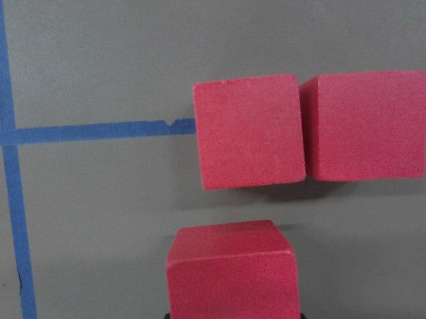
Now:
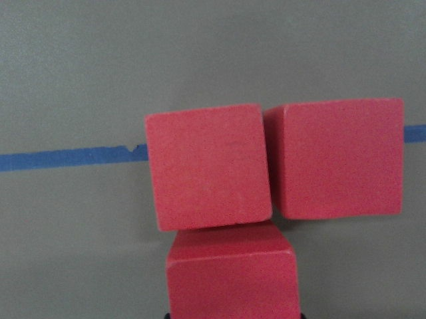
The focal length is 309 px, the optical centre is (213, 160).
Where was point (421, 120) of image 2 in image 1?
out of view
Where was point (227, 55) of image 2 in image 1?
[260, 37]
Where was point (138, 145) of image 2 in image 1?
[176, 120]
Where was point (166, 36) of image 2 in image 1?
[204, 19]
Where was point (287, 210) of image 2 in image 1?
[319, 172]
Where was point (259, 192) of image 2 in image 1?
[294, 155]
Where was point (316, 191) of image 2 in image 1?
[346, 154]
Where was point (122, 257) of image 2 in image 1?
[158, 223]
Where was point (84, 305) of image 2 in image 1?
[122, 267]
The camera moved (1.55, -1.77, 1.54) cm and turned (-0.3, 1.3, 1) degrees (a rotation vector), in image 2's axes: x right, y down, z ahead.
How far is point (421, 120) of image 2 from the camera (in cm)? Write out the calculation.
Match in image 1: out of view, so can't triangulate
Depth by eye ≈ 18.1 cm
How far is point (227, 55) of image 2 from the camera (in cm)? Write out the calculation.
Match in image 1: (260, 37)
Lens distortion: small
Without the rotation = (260, 37) rotated by (0.3, -1.3, -1) degrees = (251, 35)
Disparity in x = 251 - 227 = 24 px
Pixels from centre = 251 - 213 = 38 px
Depth = (focal length * move right - pixels from centre * move ahead) / disparity = (309 * 1.55 - 38 * 1.54) / 24 = (478.95 - 58.52) / 24 = 420.43 / 24 = 17.5 cm
